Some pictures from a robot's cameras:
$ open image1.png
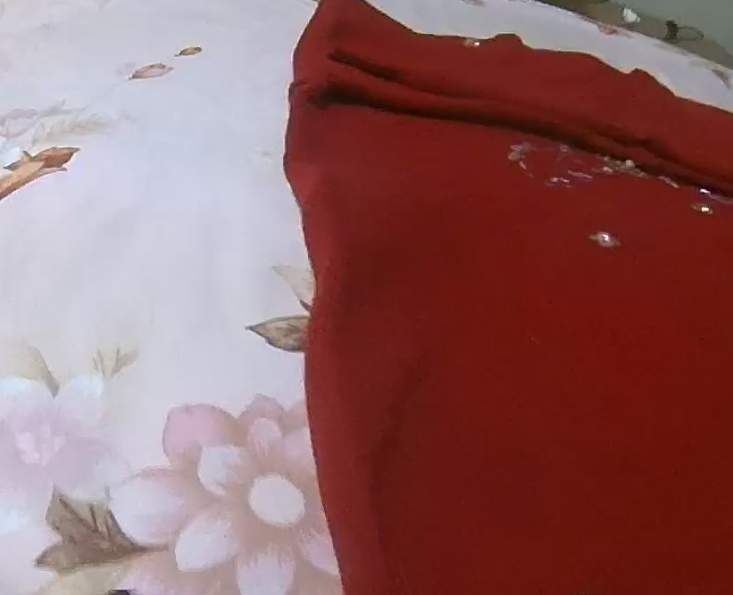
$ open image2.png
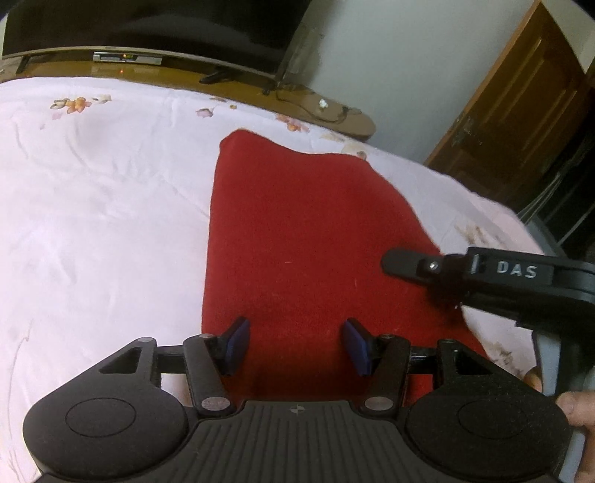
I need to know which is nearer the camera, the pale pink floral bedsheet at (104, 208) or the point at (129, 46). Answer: pale pink floral bedsheet at (104, 208)
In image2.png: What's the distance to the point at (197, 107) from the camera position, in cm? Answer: 39.4
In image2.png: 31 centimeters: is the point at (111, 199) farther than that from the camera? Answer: No
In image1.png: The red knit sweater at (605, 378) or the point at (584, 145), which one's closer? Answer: red knit sweater at (605, 378)
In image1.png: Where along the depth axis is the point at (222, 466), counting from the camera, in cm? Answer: 16.7
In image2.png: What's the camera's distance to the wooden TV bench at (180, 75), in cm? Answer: 69.0
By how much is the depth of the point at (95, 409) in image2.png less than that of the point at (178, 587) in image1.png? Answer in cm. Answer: 9.2
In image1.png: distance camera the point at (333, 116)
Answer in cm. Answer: 33.9
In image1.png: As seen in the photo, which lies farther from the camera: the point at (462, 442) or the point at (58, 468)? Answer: point at (462, 442)
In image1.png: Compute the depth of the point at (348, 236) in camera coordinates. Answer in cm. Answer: 24.2
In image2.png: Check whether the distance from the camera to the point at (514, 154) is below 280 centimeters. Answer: Yes
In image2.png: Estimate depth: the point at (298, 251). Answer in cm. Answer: 18.2
